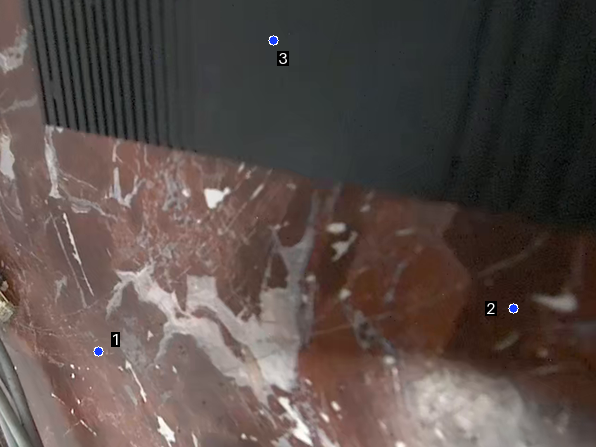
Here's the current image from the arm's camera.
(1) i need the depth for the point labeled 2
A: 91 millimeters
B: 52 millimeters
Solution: A
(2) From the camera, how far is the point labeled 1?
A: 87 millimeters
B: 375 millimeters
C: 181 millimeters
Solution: C
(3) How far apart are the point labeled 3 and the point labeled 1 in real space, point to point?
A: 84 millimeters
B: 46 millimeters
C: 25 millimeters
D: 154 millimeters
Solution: D
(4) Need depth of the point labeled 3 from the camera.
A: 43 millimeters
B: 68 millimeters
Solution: B
